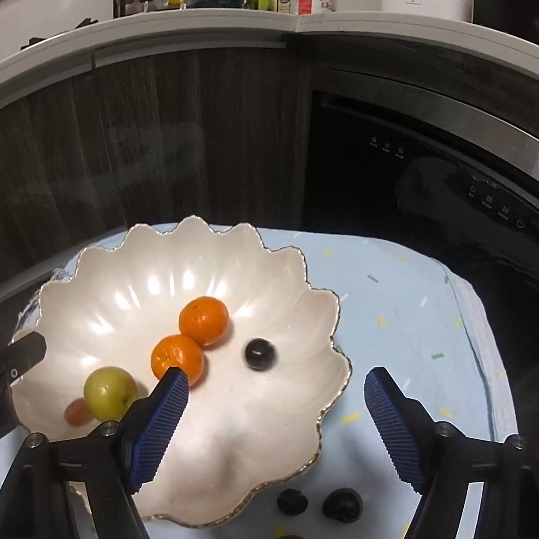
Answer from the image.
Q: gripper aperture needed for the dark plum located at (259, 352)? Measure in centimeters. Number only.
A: 2.8
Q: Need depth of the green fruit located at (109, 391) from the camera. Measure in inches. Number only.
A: 6.9
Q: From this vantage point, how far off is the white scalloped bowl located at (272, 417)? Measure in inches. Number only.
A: 8.1
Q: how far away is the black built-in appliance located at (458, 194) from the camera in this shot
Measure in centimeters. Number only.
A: 33.3
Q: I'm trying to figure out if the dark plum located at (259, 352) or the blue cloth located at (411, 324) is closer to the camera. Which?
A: dark plum
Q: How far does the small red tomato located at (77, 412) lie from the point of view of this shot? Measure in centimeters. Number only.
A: 17.8
